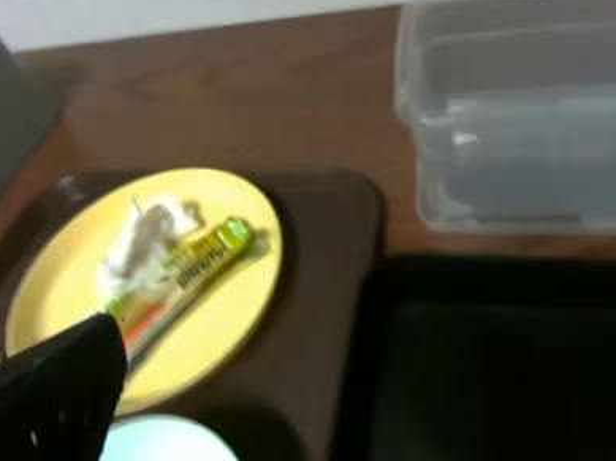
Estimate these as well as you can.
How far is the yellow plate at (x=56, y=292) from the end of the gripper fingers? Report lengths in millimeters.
I estimate 343 millimeters.
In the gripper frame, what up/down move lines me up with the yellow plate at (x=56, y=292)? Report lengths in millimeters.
Move the gripper 151 millimeters down.
